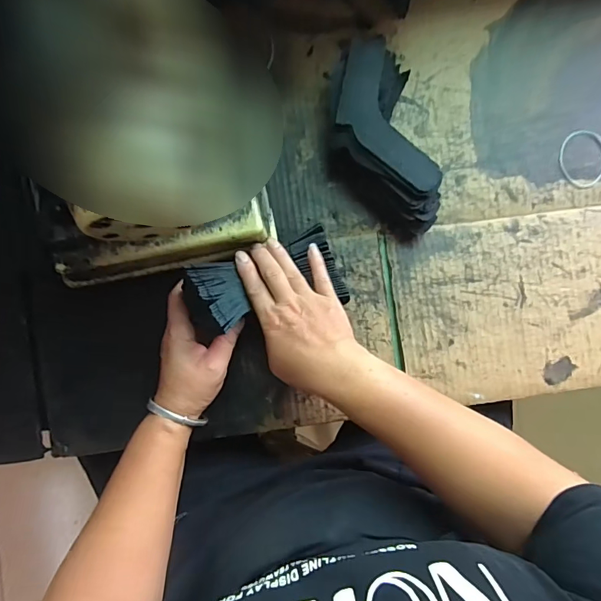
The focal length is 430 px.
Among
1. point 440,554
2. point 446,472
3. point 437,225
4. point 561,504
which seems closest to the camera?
point 440,554

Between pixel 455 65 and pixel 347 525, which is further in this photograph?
pixel 455 65

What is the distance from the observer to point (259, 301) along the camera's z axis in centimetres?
40.2

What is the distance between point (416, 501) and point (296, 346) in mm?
181

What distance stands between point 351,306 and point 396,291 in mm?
51

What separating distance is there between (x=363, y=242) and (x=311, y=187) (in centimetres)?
8.2

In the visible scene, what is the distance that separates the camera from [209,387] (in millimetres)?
389

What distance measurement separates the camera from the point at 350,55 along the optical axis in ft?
1.431

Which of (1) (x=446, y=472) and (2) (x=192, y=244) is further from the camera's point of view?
(2) (x=192, y=244)

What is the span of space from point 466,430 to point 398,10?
436mm

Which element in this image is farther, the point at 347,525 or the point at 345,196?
the point at 345,196

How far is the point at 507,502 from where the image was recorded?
29.5 cm

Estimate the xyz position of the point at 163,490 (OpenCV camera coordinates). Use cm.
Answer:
(-11.8, 16.6, 35.8)

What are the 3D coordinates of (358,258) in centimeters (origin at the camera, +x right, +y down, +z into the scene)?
(6.4, -4.2, 46.7)

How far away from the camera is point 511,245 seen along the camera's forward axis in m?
0.468

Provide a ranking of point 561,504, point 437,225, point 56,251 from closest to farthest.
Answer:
point 561,504
point 56,251
point 437,225

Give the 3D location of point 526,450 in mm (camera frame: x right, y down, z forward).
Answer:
(174, 116, 314)

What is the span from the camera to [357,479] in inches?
15.72

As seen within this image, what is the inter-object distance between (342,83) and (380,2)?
0.404 feet

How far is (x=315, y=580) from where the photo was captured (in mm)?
240

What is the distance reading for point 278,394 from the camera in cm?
45.4

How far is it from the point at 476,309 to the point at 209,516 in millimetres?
358

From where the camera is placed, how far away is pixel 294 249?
43.1 centimetres
